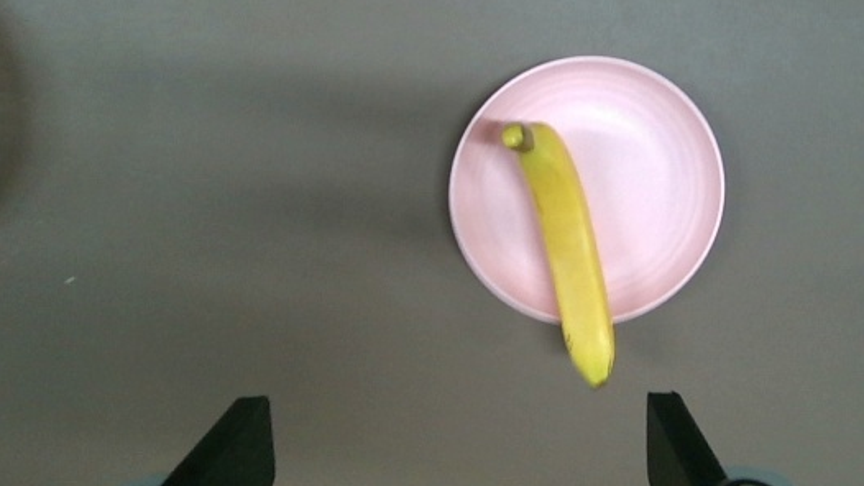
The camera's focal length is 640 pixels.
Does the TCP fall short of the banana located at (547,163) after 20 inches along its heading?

no

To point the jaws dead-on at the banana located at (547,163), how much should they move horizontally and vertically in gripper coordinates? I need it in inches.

1.8 inches to the right, 1.4 inches up

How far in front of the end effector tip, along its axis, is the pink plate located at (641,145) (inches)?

~12.1 inches

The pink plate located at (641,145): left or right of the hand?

right

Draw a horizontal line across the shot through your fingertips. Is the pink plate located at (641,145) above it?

yes

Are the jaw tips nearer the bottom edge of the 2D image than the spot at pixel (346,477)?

no

